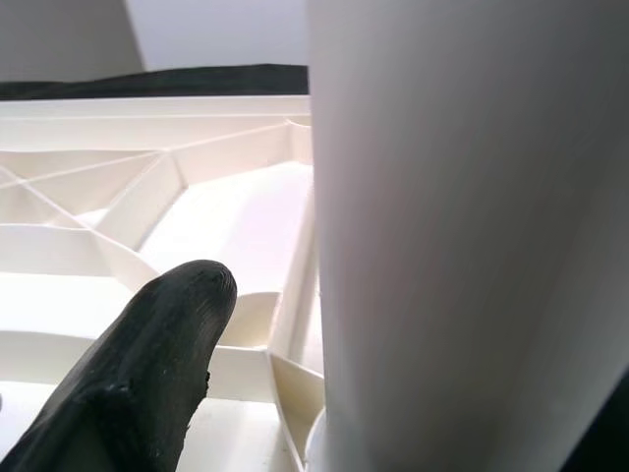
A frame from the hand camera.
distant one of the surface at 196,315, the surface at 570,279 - the surface at 196,315
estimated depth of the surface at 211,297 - 82 millimeters
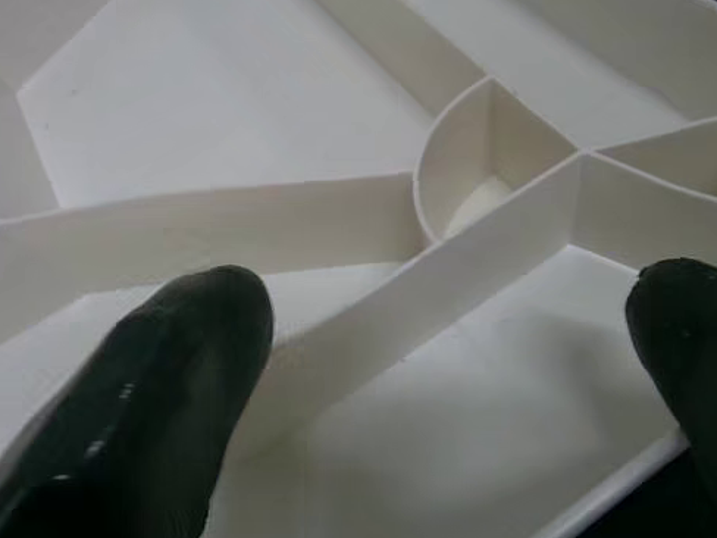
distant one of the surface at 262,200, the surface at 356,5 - the surface at 356,5
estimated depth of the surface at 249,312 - 91 millimeters
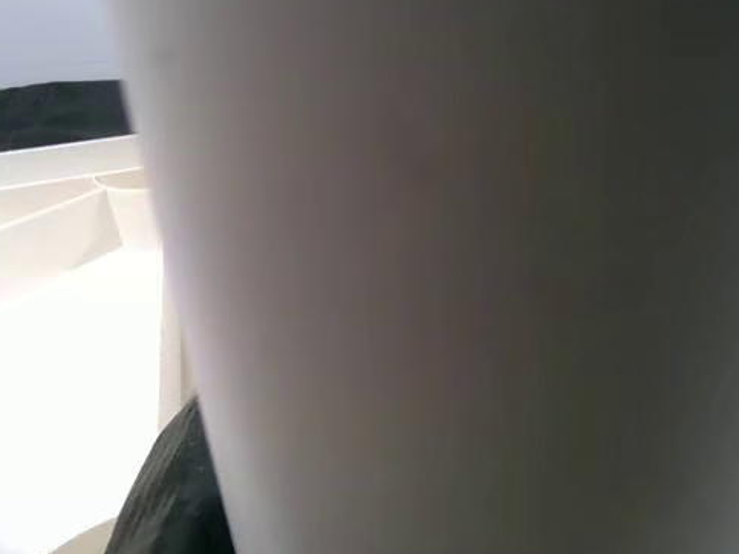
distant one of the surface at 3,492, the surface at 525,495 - the surface at 3,492
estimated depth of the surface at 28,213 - 283 millimeters
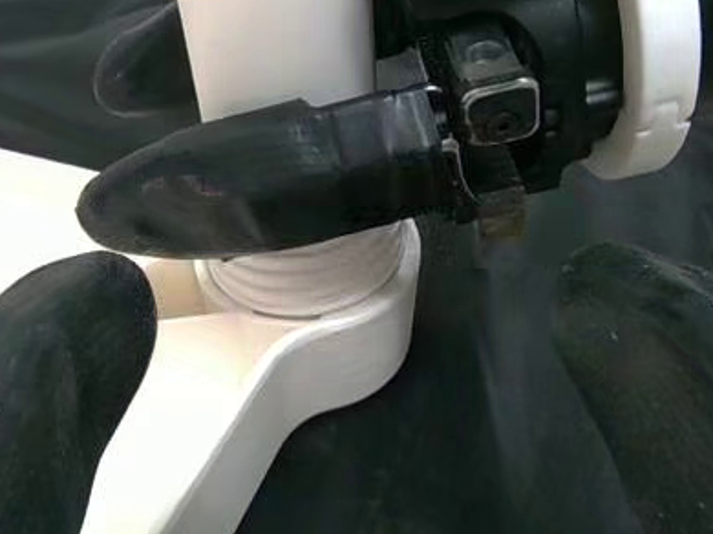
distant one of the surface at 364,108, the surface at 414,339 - the surface at 414,339
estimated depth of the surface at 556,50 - 128 millimeters
